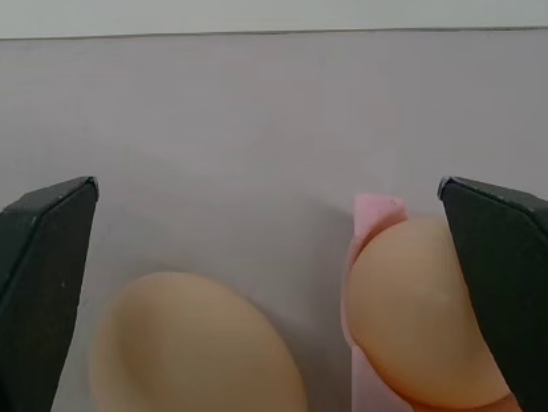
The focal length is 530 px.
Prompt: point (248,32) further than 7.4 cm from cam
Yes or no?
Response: Yes

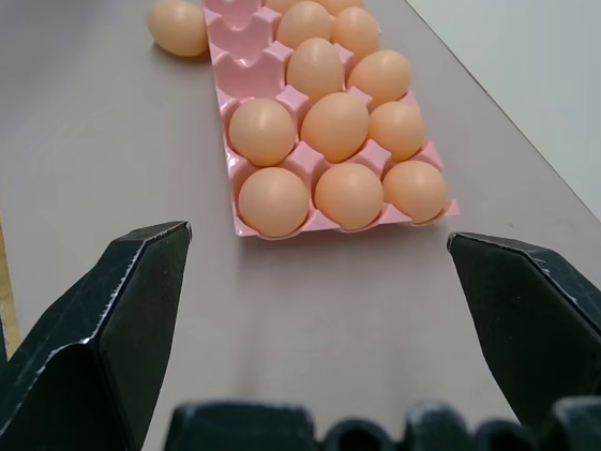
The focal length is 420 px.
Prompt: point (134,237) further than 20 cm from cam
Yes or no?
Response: No

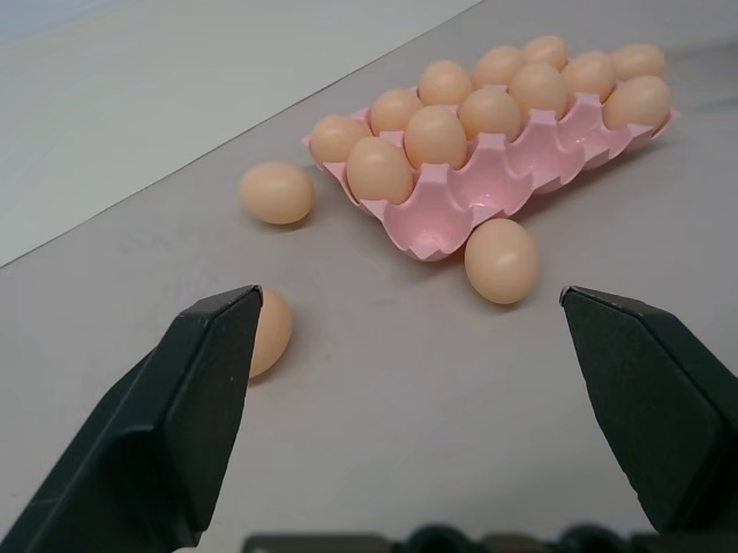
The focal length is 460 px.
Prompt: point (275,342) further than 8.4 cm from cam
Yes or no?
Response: Yes

